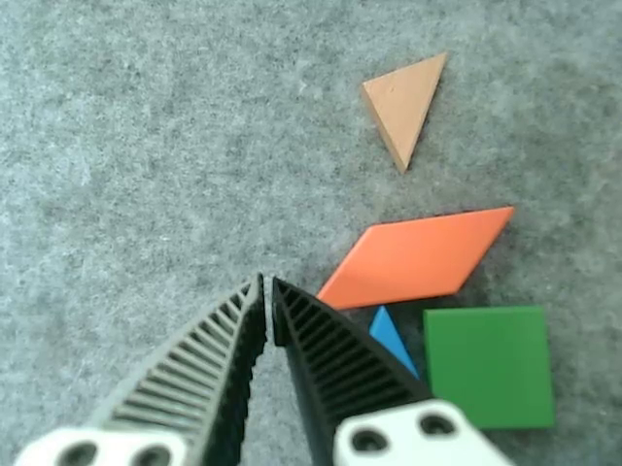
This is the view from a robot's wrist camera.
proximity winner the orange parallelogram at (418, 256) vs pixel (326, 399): Pixel (326, 399)
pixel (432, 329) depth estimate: 5.4 inches
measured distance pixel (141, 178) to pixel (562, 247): 5.9 inches
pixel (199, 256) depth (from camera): 6.1 inches
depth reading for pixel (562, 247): 5.8 inches
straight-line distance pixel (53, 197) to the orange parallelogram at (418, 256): 5.2 inches
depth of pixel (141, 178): 6.3 inches
